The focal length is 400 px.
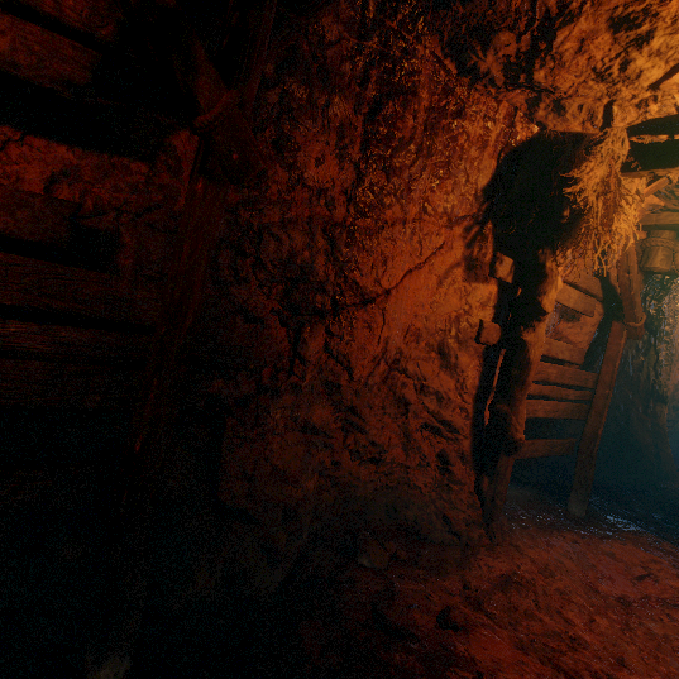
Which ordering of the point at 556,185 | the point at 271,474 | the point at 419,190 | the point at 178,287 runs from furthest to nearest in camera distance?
the point at 556,185 → the point at 419,190 → the point at 271,474 → the point at 178,287

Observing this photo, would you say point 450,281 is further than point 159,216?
Yes

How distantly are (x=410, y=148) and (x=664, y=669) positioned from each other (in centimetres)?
456

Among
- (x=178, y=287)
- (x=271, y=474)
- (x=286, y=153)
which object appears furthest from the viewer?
(x=271, y=474)

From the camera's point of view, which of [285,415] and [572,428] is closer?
[285,415]

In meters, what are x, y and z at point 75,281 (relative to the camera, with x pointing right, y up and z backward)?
(-1.32, 0.29, -1.96)

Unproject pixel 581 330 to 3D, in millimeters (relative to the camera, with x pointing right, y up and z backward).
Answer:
(3630, 150, -6209)

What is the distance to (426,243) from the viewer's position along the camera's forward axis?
4.01 metres

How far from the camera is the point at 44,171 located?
2.04 m

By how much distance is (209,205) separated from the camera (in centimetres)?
202

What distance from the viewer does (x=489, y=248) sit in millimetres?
4455

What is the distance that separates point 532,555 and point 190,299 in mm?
4444

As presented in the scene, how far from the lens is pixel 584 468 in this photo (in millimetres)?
6171

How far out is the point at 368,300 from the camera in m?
3.47

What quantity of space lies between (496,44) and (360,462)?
3.84 meters

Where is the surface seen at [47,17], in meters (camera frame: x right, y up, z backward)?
(-1.30, 1.44, -1.69)

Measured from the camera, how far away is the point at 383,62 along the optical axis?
313 cm

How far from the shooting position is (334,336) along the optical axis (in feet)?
10.9

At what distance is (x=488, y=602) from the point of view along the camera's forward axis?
11.9 feet

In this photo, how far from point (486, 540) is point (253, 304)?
3.52m

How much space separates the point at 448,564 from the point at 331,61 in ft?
14.7

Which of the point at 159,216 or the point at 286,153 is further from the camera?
the point at 286,153

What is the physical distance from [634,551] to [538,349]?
291 centimetres
